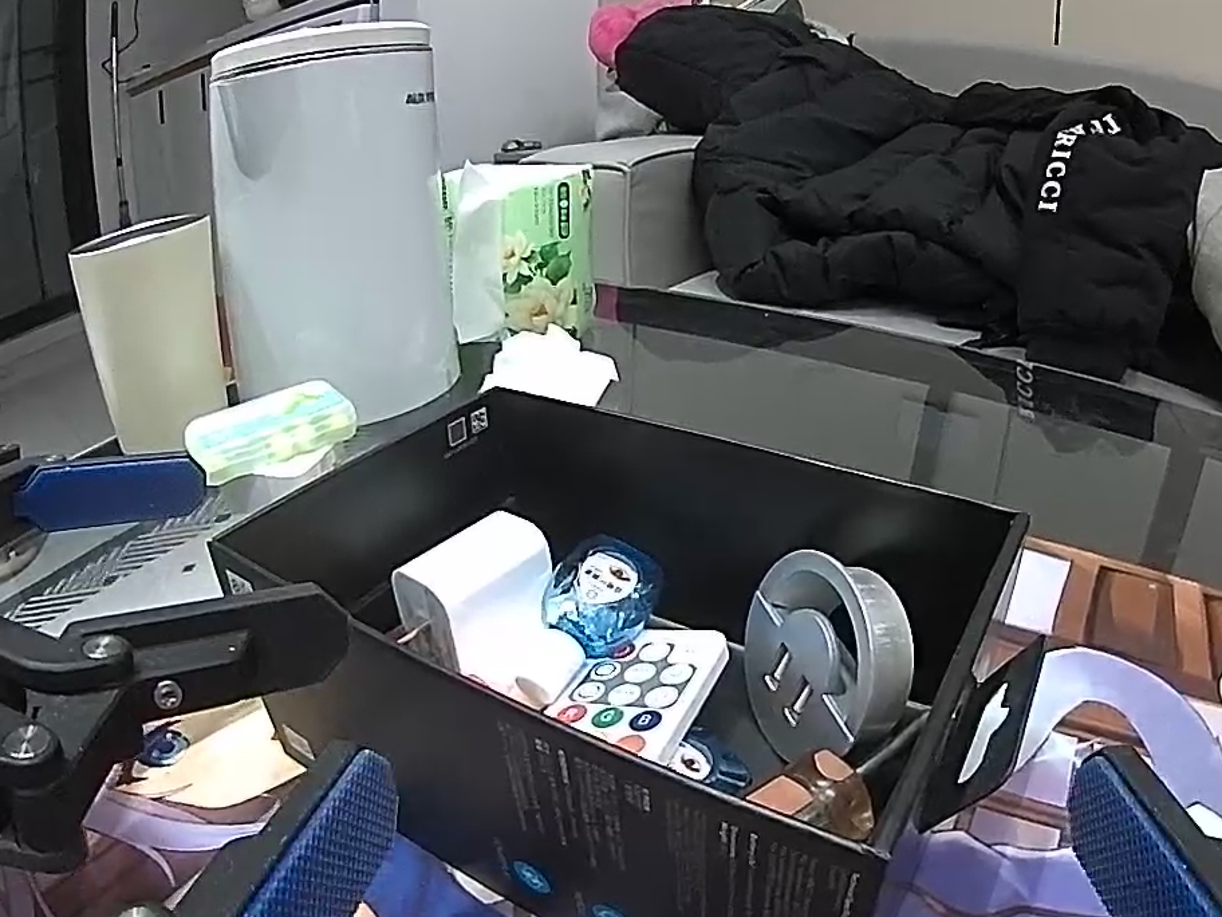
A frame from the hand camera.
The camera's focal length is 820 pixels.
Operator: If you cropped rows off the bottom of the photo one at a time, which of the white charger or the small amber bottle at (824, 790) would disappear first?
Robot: The small amber bottle.
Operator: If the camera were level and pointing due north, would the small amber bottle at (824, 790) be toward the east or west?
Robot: East.
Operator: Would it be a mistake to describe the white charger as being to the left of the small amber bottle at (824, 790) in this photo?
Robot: No.
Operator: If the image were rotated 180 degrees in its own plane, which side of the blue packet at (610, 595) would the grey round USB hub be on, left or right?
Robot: Left.
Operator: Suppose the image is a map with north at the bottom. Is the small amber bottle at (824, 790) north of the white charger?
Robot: Yes.
